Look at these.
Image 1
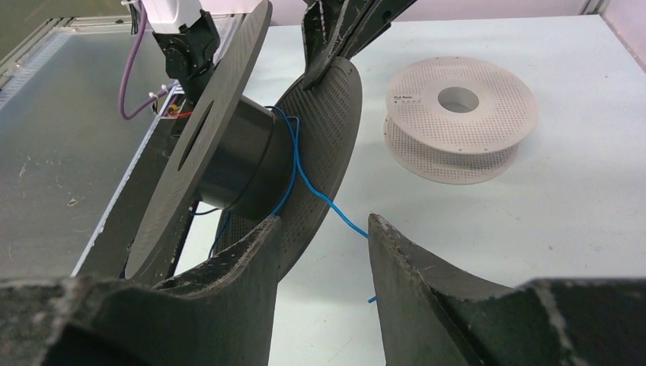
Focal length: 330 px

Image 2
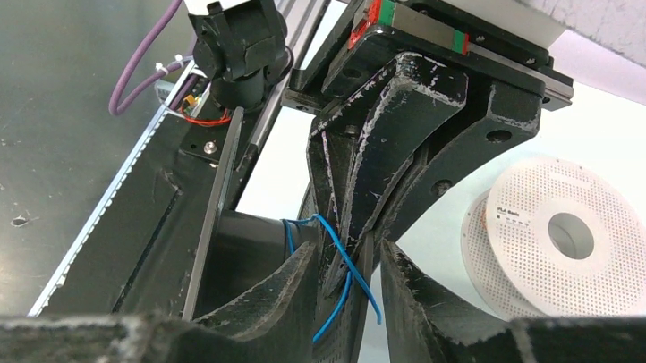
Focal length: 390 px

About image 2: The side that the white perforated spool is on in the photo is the right.
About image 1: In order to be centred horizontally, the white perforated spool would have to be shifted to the left.
